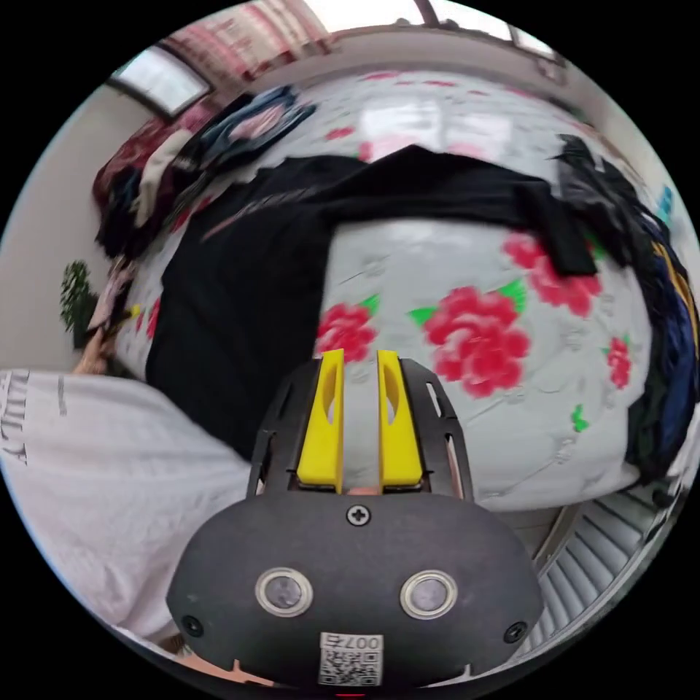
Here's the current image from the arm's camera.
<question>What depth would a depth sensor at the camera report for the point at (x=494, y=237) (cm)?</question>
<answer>19.4</answer>
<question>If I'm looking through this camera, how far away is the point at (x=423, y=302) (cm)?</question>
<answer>20.9</answer>
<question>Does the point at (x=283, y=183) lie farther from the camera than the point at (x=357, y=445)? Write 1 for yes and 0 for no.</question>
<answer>1</answer>
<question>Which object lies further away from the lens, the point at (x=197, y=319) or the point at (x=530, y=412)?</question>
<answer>point at (x=197, y=319)</answer>
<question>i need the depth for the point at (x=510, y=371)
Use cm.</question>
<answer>17.3</answer>
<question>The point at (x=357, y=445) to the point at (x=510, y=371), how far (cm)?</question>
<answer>17.9</answer>
